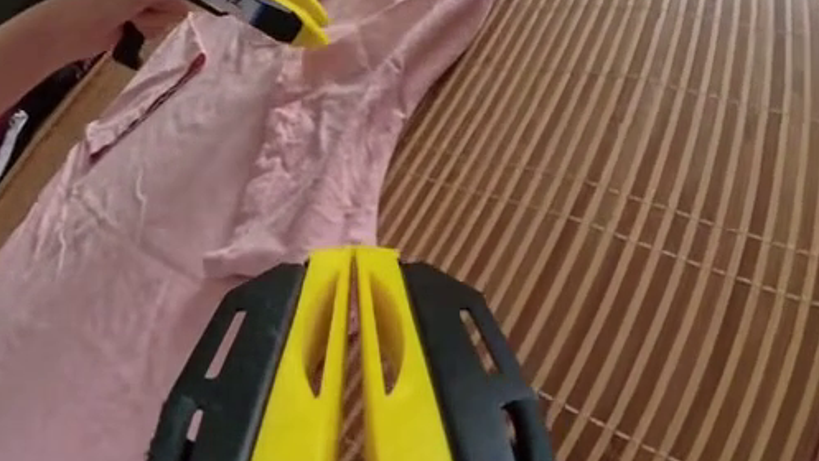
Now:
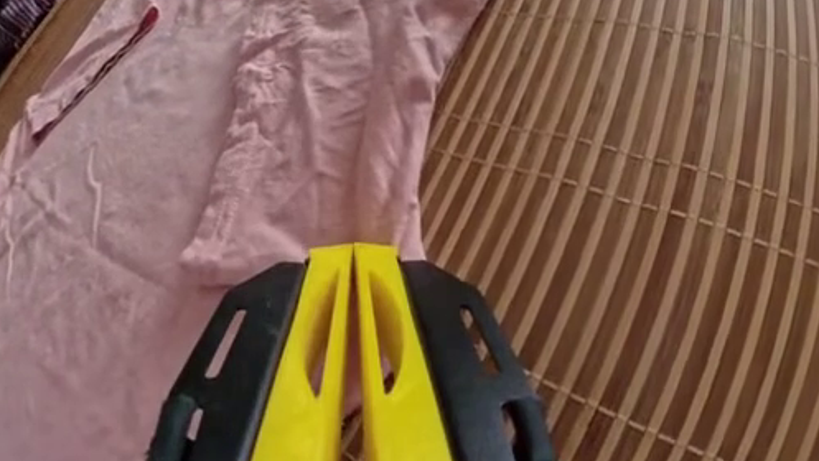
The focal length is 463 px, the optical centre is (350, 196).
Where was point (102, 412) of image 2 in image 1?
[127, 373]
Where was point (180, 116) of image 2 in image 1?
[217, 146]
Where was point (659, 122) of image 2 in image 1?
[574, 150]
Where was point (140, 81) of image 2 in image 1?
[186, 115]
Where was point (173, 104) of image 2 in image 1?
[212, 136]
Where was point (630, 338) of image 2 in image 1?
[526, 314]
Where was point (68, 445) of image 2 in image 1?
[94, 401]
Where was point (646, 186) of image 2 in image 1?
[553, 198]
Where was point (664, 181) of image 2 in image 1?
[568, 194]
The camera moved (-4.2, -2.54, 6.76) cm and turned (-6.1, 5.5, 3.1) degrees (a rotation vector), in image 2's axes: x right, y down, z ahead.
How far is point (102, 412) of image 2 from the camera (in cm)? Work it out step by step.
Same point in image 1: (127, 373)
Lens distortion: too large to triangulate
Estimated depth ≈ 26.5 cm
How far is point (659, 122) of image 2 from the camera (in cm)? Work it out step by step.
Same point in image 1: (574, 150)
Lens distortion: too large to triangulate
Estimated depth ≈ 18.6 cm
